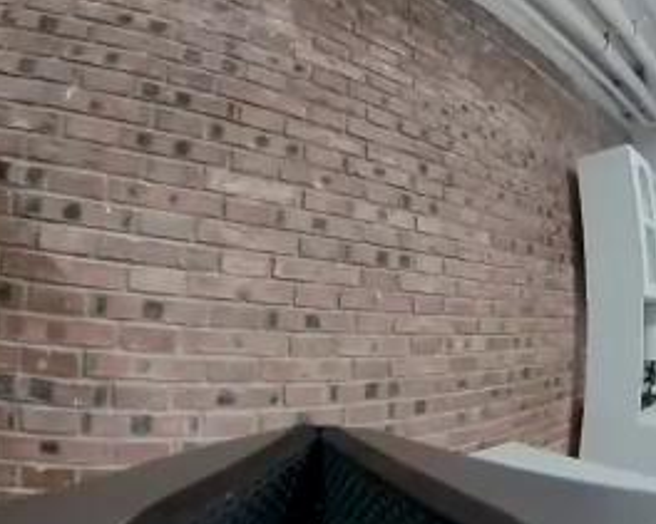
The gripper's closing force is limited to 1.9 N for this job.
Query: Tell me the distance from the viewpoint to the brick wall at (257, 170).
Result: Approx. 82.1 cm
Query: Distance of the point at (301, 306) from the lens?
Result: Approx. 84.7 cm
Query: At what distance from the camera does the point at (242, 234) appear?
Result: Approx. 79.2 cm
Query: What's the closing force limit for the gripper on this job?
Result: The gripper's closing force is limited to 1.9 N.
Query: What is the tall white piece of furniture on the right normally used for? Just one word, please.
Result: Storage
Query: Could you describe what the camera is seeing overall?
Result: A weathered reddish-brown brick wall with scattered dark spots fills most of the view. A white shelf-like unit stands at the right edge, and pale pipes run along the ceiling in the upper right corner. Part of a dark gripper with a textured inner surface pokes in from the bottom.
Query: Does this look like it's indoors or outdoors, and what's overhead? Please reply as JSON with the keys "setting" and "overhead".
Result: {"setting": "indoors", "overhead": "white ceiling with exposed pipes"}
